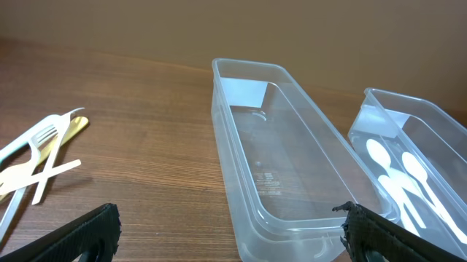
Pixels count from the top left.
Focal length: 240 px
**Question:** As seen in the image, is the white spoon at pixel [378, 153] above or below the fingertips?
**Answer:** above

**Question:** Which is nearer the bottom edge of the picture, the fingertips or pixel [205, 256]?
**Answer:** pixel [205, 256]

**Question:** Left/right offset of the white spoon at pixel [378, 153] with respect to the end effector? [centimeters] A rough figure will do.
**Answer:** 26 cm to the right

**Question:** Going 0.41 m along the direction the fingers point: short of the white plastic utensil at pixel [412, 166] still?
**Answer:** no

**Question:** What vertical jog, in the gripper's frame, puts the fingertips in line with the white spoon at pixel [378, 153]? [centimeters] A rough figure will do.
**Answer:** 15 cm down

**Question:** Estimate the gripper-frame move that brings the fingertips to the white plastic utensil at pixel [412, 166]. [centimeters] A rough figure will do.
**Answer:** 28 cm to the right, 14 cm down and 24 cm forward

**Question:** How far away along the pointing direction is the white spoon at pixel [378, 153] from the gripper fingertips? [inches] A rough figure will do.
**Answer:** 11 in

